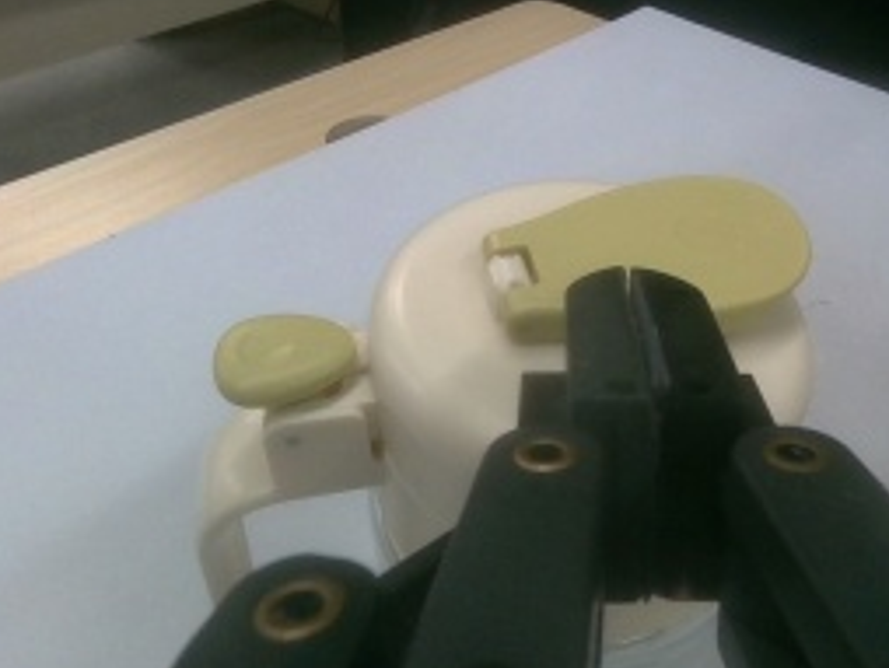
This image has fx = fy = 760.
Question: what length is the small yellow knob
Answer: 2.2cm.

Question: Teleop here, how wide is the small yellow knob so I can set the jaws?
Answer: 1.5cm.

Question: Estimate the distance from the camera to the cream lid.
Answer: 11.1cm.

